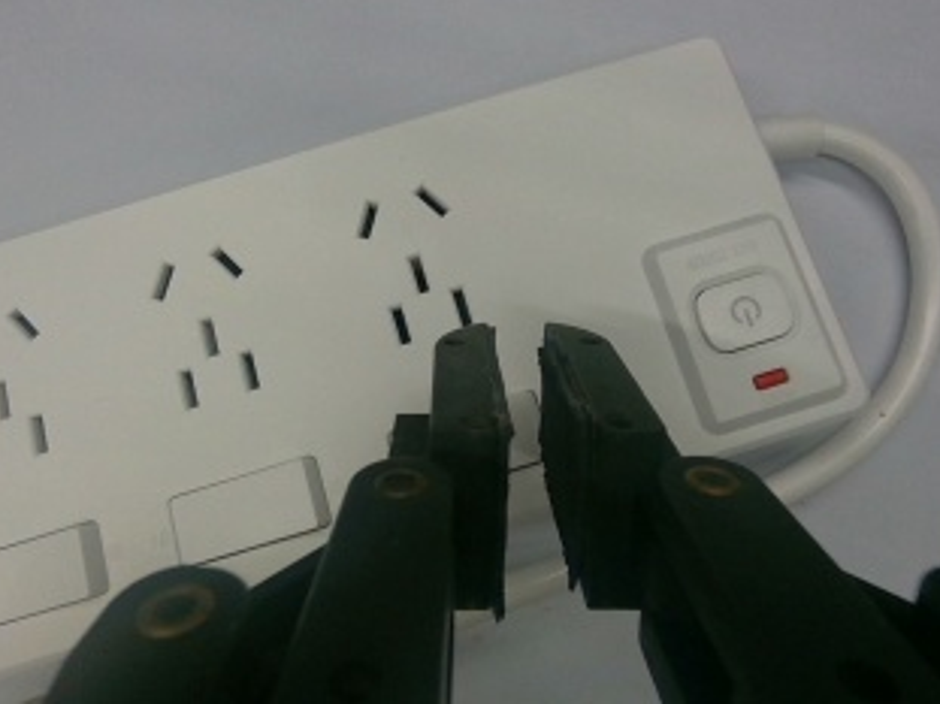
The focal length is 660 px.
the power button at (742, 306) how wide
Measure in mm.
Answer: roughly 17 millimeters
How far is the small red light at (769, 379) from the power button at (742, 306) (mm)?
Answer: roughly 15 millimeters
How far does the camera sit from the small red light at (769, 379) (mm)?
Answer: roughly 123 millimeters
